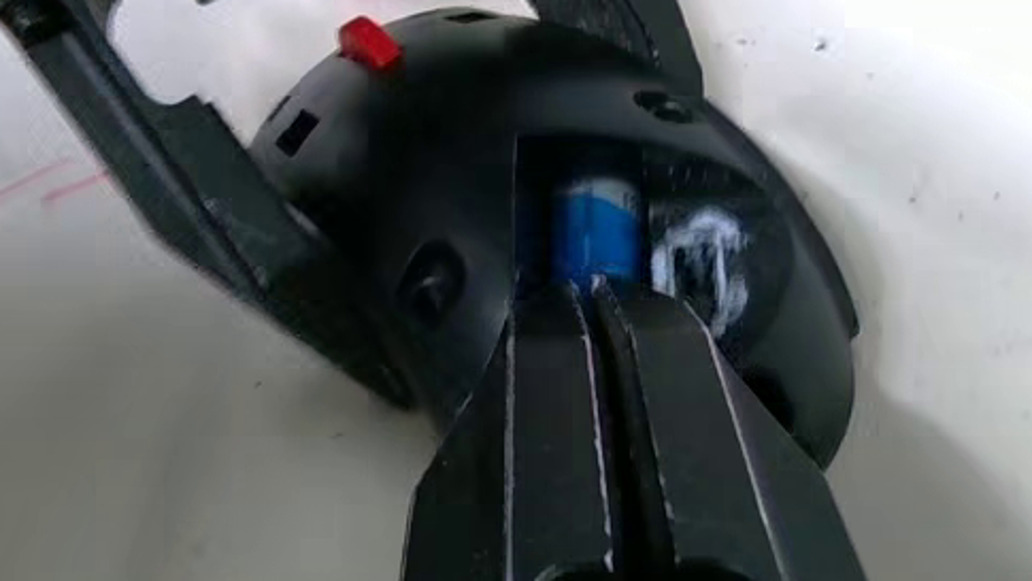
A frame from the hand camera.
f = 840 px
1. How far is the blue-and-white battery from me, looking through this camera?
The camera is separated from the blue-and-white battery by 10.6 cm.
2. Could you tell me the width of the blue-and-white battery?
The real width of the blue-and-white battery is roughly 1.1 cm.
